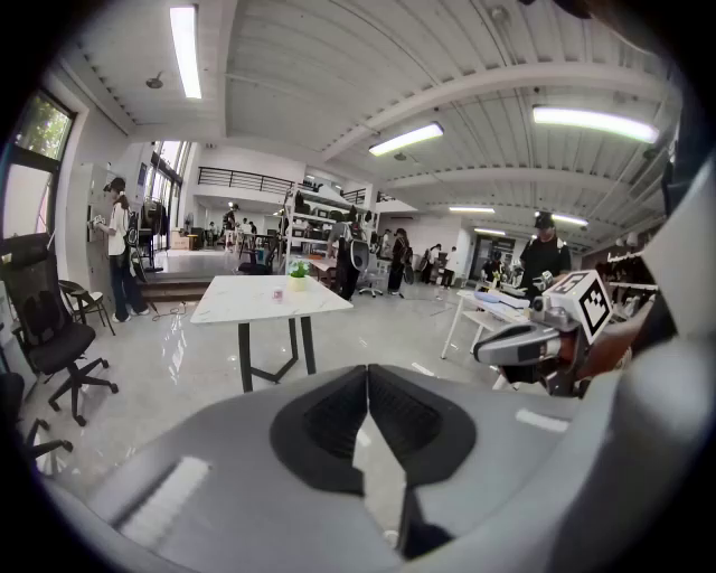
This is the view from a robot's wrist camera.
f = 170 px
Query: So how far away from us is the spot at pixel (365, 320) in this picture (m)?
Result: Its depth is about 2.430 meters.
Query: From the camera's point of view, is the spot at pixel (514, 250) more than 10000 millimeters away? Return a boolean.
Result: False
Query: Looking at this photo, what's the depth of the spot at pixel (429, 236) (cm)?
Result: The depth is 549.1 centimeters.
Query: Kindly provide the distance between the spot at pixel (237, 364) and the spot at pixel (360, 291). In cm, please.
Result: Around 276.1 centimeters, point to point.
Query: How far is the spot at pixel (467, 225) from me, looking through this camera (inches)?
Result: 206.2 inches, roughly.
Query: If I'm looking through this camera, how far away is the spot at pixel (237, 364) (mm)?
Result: 1165 millimeters, roughly.
